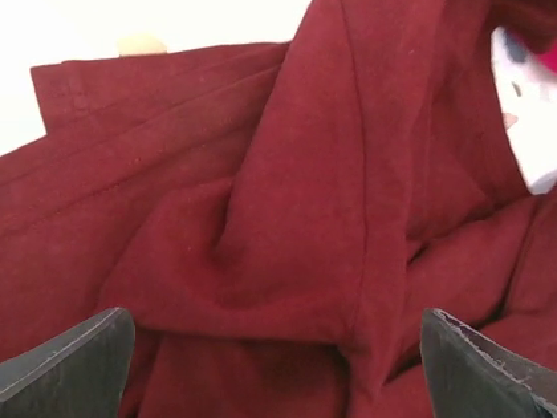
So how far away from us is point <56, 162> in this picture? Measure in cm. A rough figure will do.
approximately 21 centimetres

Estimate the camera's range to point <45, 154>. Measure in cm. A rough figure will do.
approximately 21 centimetres

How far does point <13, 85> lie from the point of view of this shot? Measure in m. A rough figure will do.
approximately 0.20 metres

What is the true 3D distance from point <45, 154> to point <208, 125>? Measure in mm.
approximately 66 millimetres

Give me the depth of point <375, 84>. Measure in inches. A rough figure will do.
approximately 8 inches

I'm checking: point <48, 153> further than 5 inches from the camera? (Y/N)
Y

